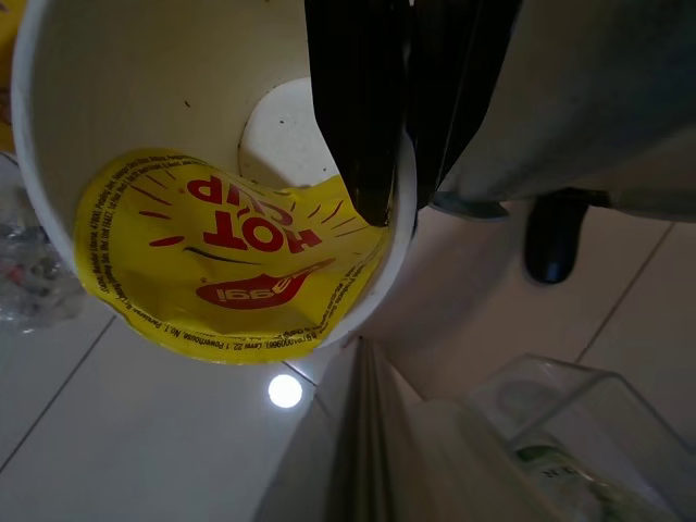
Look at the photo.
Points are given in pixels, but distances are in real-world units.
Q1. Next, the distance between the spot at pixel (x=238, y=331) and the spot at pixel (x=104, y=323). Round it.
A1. roughly 64 centimeters

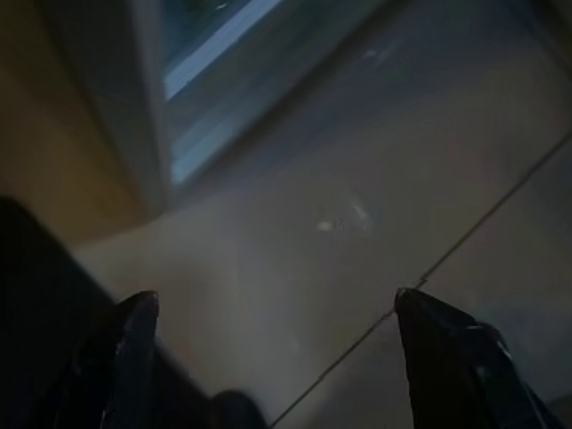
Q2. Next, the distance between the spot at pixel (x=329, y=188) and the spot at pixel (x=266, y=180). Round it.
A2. roughly 7 centimeters

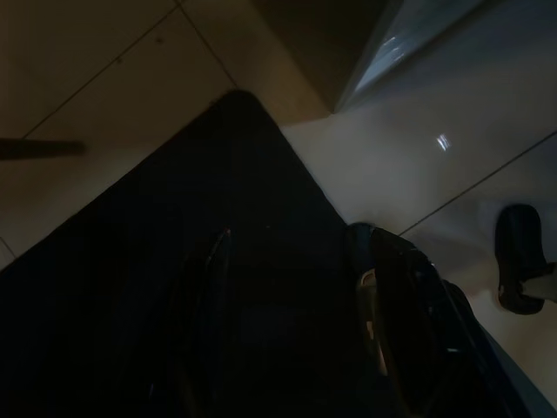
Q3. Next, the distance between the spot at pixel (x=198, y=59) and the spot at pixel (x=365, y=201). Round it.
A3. roughly 40 centimeters

